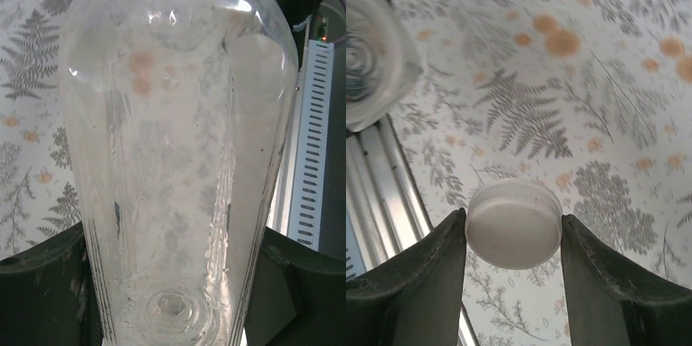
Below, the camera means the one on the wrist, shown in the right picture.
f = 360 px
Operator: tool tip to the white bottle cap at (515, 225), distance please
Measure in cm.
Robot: 1.3
